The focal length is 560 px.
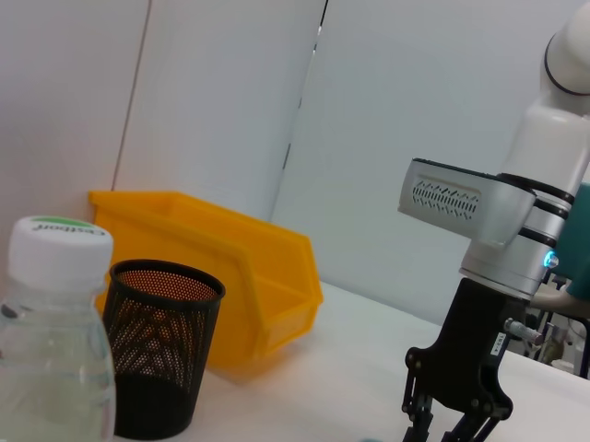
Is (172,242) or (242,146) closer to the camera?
(172,242)

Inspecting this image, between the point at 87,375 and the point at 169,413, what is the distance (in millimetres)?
209

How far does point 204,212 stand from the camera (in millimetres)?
642

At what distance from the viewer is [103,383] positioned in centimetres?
20.6

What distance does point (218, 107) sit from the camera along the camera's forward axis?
2.289ft

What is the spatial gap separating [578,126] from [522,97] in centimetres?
44.1

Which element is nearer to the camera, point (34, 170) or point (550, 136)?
point (550, 136)

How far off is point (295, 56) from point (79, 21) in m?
0.427

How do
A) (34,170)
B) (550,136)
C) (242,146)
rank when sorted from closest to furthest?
(550,136)
(34,170)
(242,146)

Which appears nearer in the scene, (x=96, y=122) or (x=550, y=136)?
(x=550, y=136)

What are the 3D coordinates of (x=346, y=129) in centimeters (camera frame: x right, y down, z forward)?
(9.1, -14.9, 88.9)

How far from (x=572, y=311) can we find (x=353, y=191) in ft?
2.629

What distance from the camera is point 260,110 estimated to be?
0.801 meters

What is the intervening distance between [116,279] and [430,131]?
0.597 metres

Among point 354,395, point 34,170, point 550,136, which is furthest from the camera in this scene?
point 354,395

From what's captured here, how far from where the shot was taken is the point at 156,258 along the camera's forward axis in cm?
52.4

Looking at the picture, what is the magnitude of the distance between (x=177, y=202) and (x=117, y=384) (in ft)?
0.989

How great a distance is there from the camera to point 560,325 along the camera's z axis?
2318mm

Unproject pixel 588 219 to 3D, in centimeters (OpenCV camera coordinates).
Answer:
(84.0, -1.0, 158.7)

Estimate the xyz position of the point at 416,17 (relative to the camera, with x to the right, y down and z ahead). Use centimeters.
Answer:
(18.8, -30.4, 83.5)

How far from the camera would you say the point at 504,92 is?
804 mm

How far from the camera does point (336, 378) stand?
1.847 ft

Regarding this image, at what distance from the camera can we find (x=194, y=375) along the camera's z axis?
1.316 feet
